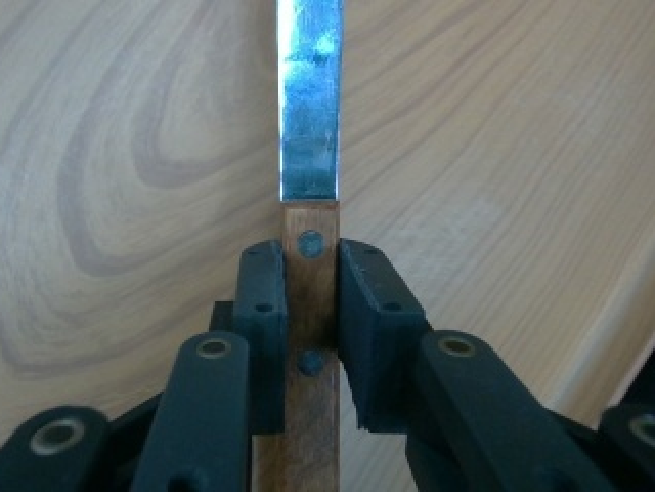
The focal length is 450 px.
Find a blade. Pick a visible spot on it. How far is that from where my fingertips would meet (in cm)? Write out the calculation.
Where the fingertips would meet: at (310, 275), depth ≈ 11.4 cm
Blade: at (310, 93), depth ≈ 9.2 cm
Ahead = object depth - fingertip depth = 9.2 - 11.4 = -2.2 cm
Right of the fingertips ≈ -0.2 cm
Down from the fingertips ≈ -3.9 cm
Straight-line distance = √(ahead² + right² + down²) = √((-2.2)² + (-0.2)² + (-3.9)²) = 4.5 cm
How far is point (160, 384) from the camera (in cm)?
11.3
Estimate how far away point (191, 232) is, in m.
0.114
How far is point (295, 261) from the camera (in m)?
0.095
